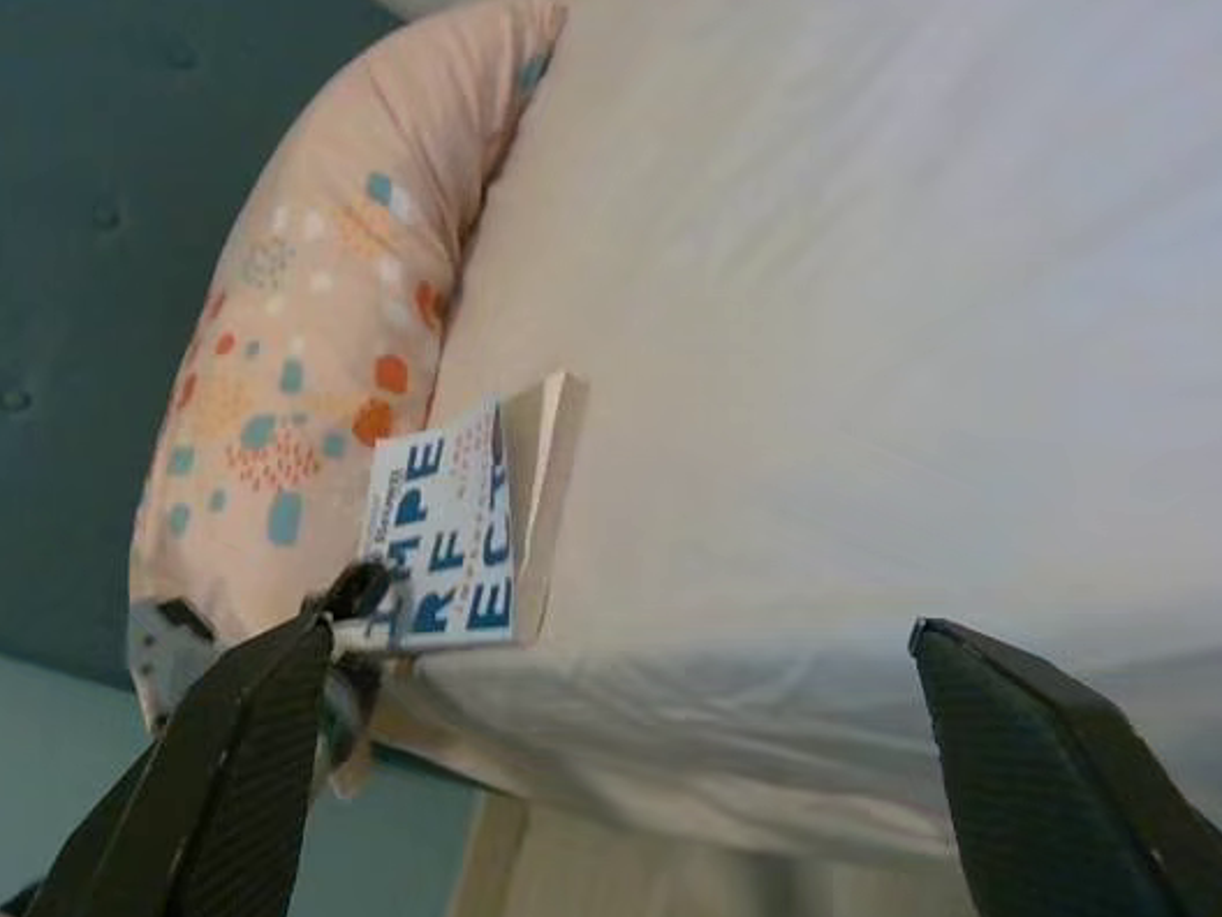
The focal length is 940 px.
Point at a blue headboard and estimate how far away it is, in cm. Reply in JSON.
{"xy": [5, 267], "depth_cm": 90.1}
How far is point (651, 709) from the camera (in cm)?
37.0
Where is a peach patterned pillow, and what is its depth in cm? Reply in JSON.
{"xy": [313, 355], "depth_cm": 66.6}
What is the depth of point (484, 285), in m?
0.648
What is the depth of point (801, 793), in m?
0.381
